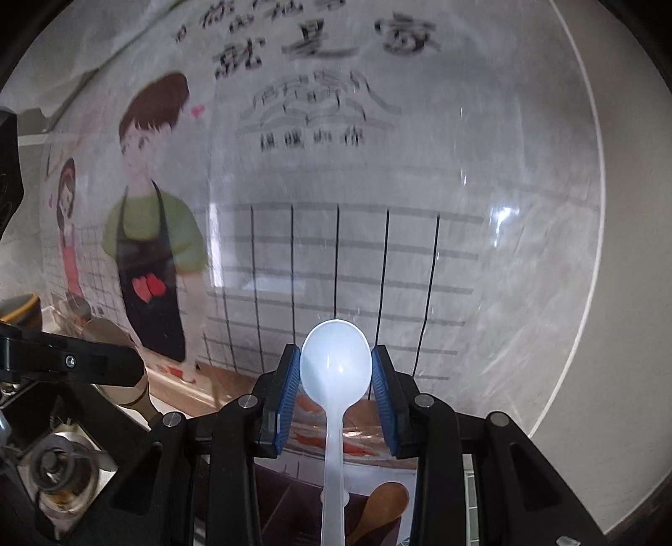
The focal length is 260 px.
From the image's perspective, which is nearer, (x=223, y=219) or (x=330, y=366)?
(x=330, y=366)

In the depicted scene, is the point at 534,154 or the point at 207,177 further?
the point at 207,177

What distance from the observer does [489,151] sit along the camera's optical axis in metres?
0.163

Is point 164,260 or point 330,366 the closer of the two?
point 330,366

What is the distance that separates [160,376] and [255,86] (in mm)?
438

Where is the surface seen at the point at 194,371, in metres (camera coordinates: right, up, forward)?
(-0.200, -0.122, 0.315)

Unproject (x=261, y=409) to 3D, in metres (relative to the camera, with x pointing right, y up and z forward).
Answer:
(-0.024, -0.041, 0.076)

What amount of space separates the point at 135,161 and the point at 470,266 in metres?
0.418

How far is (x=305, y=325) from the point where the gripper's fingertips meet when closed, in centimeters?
12.2

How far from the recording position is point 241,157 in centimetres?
21.2

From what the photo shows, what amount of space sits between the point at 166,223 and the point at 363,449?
0.360m

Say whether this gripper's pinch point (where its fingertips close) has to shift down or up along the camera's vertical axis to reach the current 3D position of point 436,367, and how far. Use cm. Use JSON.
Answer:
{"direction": "down", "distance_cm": 4.3}

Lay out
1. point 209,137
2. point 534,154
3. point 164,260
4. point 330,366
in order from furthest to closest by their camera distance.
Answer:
point 164,260
point 209,137
point 534,154
point 330,366

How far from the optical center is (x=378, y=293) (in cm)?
22.1

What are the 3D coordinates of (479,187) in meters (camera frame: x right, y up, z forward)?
(0.117, 0.080, 0.175)

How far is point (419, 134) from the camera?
17.4cm

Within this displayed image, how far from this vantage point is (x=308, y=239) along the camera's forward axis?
0.726 ft

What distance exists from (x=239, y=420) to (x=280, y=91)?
25.0 cm

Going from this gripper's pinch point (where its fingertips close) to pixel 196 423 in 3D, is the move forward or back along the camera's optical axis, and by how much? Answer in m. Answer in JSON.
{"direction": "back", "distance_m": 0.062}

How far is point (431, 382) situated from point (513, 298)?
115mm

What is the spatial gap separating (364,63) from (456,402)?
0.344m

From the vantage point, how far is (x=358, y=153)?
190 millimetres

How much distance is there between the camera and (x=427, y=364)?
230mm

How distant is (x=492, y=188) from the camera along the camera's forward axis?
172mm

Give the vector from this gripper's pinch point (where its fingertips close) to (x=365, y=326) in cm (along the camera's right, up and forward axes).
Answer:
(2.6, -0.1, 10.4)

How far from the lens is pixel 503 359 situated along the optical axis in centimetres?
21.0

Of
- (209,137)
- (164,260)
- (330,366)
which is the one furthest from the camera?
(164,260)
